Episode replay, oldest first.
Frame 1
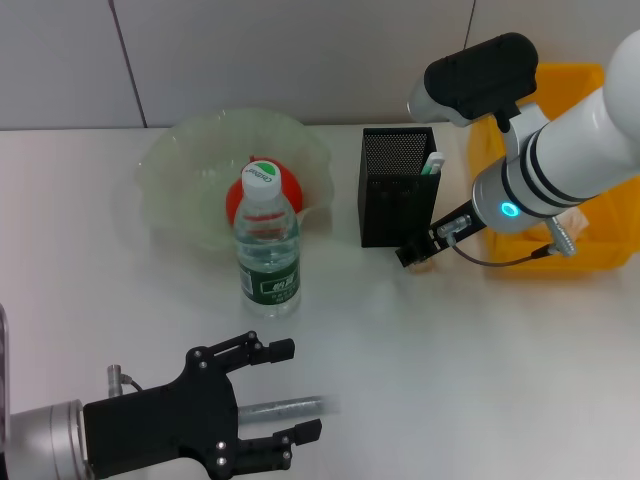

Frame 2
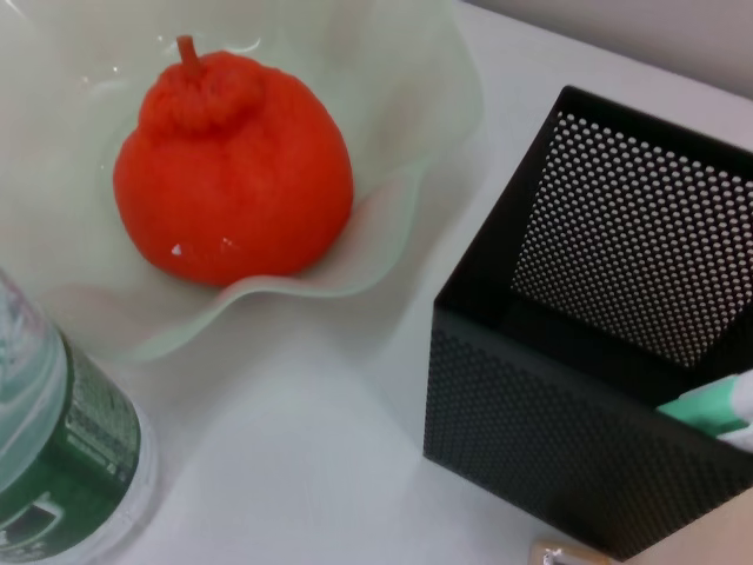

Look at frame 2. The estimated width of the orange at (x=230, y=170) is 80 millimeters.
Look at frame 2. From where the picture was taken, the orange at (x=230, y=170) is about 239 millimeters away.
